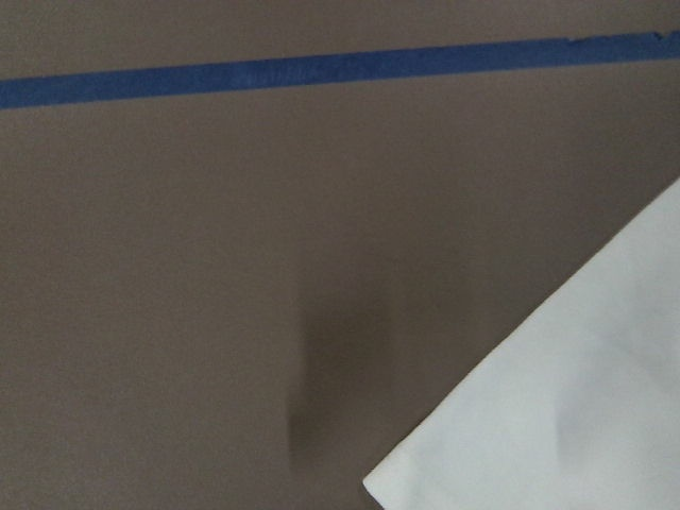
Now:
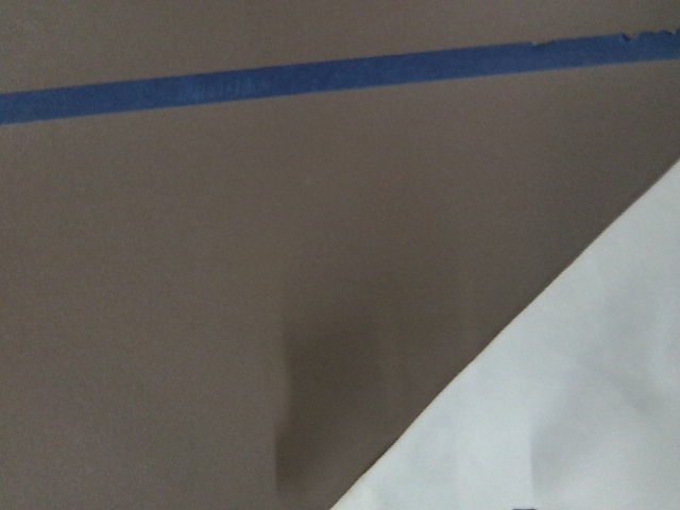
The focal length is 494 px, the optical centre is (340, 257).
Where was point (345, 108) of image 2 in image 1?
[391, 97]
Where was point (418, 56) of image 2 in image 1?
[461, 49]
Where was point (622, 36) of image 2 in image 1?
[654, 34]
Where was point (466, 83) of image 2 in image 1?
[506, 75]
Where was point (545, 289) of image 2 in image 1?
[577, 271]
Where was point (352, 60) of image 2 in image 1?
[398, 51]
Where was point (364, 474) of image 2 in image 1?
[401, 441]
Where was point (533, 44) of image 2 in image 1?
[570, 39]
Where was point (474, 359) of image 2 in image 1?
[507, 336]
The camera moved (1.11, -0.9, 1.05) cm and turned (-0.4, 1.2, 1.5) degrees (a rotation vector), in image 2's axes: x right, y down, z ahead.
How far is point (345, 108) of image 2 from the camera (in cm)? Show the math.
Same point in image 1: (391, 97)
Lens distortion: small
Corrected for the turn = (391, 97) rotated by (0.4, -1.2, -1.5) degrees = (376, 92)
Parallax in x = 376 − 345 = 31 px
Pixels from centre = 376 − 340 = 36 px
Depth = (focal length × move right − pixels from centre × move ahead) / parallax = (494 × 1.11 − 36 × 1.05) / 31 = (548.34 − 37.8) / 31 = 510.54 / 31 = 16.5 cm
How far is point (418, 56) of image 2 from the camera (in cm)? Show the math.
Same point in image 1: (461, 49)
Lens distortion: small
Corrected for the turn = (461, 49) rotated by (0.4, -1.2, -1.5) degrees = (445, 43)
Parallax in x = 445 − 418 = 27 px
Pixels from centre = 445 − 340 = 105 px
Depth = (focal length × move right − pixels from centre × move ahead) / parallax = (494 × 1.11 − 105 × 1.05) / 27 = (548.34 − 110.25) / 27 = 438.09 / 27 = 16.2 cm
